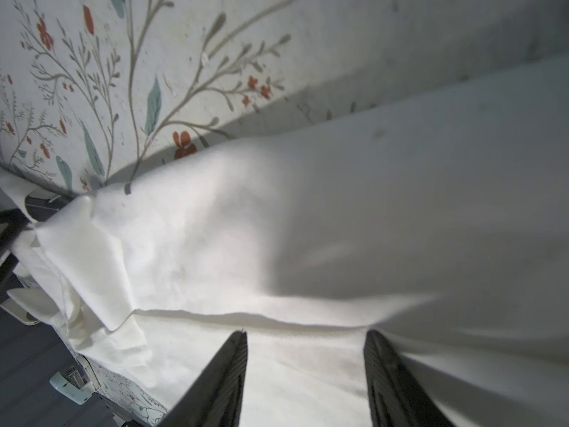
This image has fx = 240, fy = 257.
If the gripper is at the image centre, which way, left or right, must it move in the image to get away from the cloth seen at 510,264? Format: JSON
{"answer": "left"}

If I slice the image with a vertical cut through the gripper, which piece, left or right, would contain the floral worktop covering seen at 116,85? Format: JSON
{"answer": "left"}

